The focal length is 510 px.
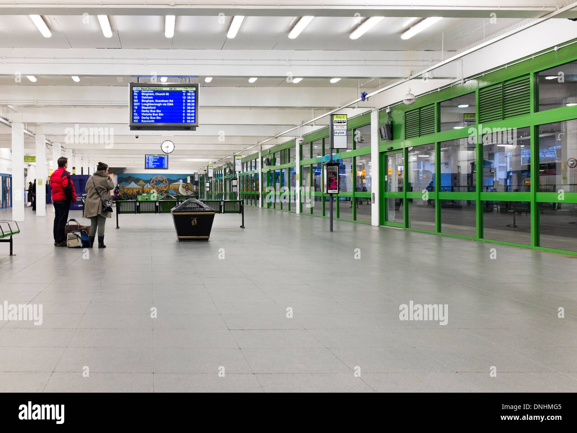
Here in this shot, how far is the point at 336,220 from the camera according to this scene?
2073 centimetres

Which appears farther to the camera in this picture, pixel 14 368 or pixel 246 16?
pixel 246 16

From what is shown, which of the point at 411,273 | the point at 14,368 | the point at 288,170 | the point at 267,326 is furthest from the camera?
the point at 288,170

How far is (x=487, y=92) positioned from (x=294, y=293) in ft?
27.0

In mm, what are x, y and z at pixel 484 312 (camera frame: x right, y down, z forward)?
(1909, 939, 4939)

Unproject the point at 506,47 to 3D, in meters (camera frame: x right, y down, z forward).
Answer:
(4.71, -3.65, 10.93)

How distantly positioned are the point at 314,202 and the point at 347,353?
2098cm

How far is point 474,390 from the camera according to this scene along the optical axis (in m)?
2.95

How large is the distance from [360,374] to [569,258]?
7.15 metres

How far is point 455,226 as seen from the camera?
15913 mm

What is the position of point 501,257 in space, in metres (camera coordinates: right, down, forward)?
(3.76, 0.73, 8.95)

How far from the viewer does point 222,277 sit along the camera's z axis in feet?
23.1

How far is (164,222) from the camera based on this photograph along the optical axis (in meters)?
20.1

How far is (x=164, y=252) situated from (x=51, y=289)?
151 inches

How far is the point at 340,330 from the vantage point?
430cm

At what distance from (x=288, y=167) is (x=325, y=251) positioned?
18799 millimetres

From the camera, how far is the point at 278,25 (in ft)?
37.1

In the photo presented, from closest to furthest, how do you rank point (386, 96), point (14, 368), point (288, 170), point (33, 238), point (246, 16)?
point (14, 368), point (246, 16), point (33, 238), point (386, 96), point (288, 170)

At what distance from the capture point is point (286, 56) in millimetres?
13110

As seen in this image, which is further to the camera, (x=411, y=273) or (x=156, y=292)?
(x=411, y=273)

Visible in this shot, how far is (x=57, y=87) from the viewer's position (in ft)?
56.3

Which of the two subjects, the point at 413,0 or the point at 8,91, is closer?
the point at 413,0

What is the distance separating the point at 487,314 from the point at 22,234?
503 inches
